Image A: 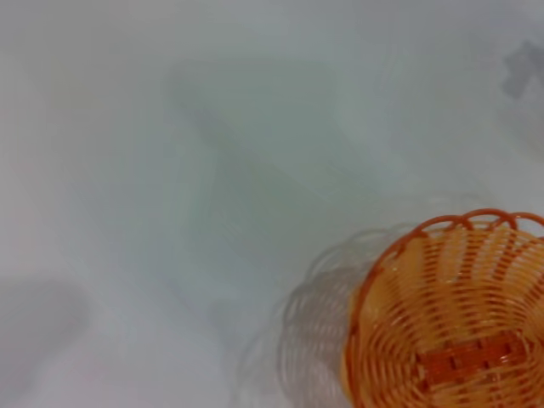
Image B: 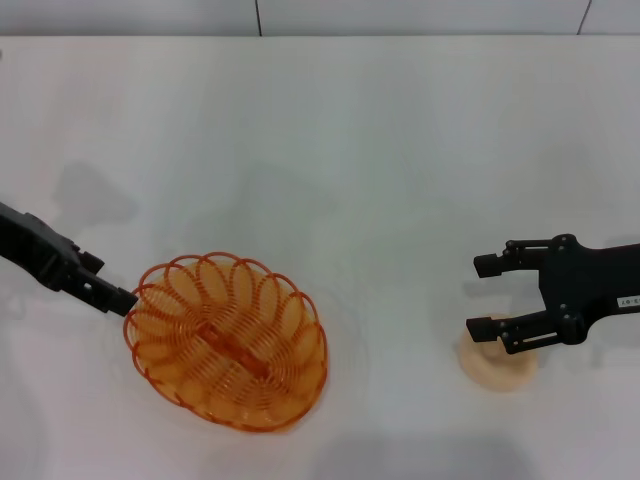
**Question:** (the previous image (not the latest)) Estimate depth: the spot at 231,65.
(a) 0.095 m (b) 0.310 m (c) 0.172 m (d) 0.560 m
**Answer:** (b) 0.310 m

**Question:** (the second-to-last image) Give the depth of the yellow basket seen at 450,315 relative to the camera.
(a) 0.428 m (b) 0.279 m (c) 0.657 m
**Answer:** (b) 0.279 m

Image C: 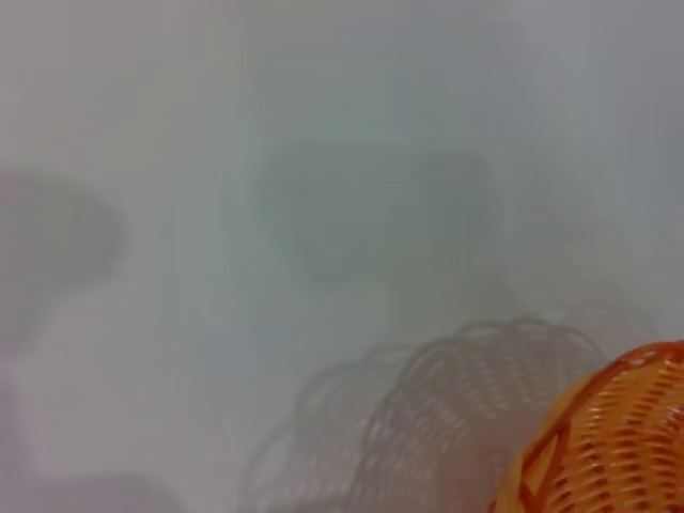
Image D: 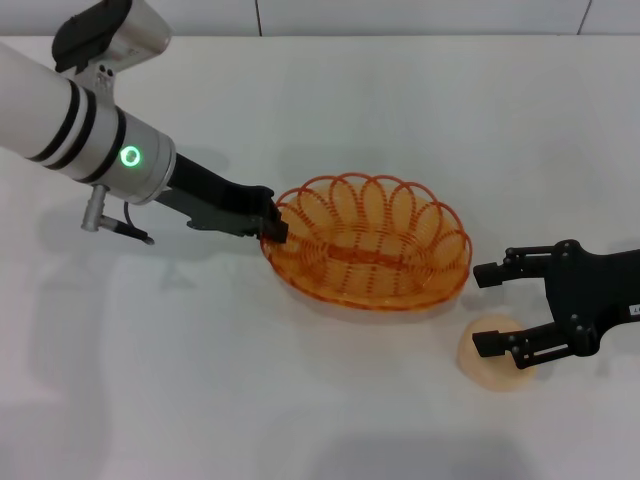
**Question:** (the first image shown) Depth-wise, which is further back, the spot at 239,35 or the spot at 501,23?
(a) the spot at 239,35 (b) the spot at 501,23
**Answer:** (b) the spot at 501,23

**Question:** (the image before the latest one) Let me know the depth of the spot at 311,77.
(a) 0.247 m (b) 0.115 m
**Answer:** (a) 0.247 m

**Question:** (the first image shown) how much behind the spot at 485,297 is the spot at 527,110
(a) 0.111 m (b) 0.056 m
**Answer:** (a) 0.111 m

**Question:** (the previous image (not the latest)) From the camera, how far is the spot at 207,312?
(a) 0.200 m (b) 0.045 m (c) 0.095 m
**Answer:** (a) 0.200 m

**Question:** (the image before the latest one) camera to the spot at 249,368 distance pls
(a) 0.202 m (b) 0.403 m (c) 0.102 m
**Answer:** (a) 0.202 m

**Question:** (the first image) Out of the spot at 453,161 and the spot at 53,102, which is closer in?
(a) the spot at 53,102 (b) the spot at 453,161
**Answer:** (a) the spot at 53,102

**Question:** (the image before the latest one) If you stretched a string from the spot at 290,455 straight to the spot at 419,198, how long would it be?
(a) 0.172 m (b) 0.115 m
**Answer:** (b) 0.115 m

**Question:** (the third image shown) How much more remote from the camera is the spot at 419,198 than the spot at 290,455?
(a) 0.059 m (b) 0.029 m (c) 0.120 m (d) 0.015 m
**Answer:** (a) 0.059 m

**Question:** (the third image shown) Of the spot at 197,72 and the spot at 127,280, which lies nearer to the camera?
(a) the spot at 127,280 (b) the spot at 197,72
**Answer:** (a) the spot at 127,280

